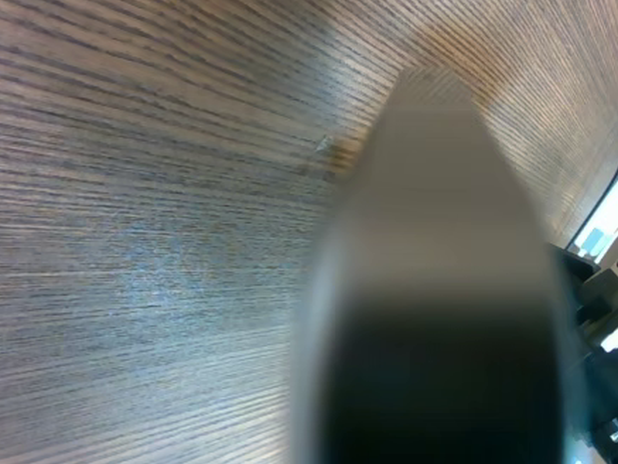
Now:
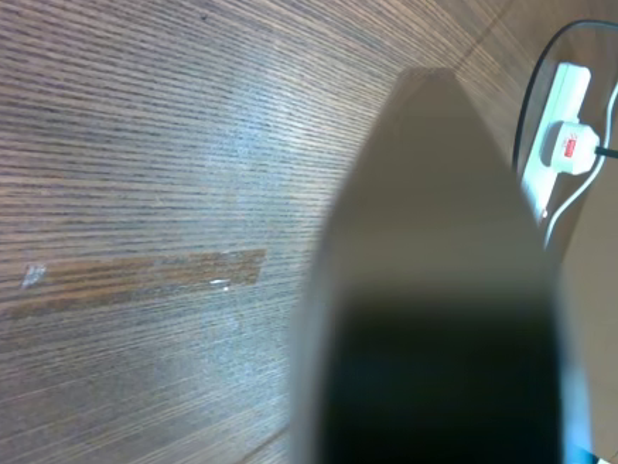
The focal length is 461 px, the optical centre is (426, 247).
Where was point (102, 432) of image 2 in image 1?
[294, 293]
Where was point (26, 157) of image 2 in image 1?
[358, 51]
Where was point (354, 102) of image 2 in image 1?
[545, 74]
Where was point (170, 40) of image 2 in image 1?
out of view
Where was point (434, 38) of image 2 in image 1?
[616, 35]
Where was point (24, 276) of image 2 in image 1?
[315, 146]
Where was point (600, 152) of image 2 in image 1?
out of view
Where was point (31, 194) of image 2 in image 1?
[348, 81]
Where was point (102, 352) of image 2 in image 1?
[323, 227]
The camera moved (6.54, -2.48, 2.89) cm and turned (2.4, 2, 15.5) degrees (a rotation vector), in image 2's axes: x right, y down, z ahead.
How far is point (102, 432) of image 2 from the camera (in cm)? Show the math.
Same point in image 1: (294, 293)
Lens distortion: small
With the camera's turn undone = (294, 293) rotated by (-2.4, -2, -15.5) degrees = (296, 349)
Parallax in x = 296 - 102 = 194 px
Pixels from centre = 296 - 426 = -130 px
Depth = (focal length * move right - pixels from centre * move ahead) / parallax = (461 * 6.54 - (-130) * 2.89) / 194 = (3014.94 - (-375.7)) / 194 = 3390.64 / 194 = 17.5 cm
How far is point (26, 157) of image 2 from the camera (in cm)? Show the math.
Same point in image 1: (358, 51)
Lens distortion: too large to triangulate
Estimated depth ≈ 12.3 cm
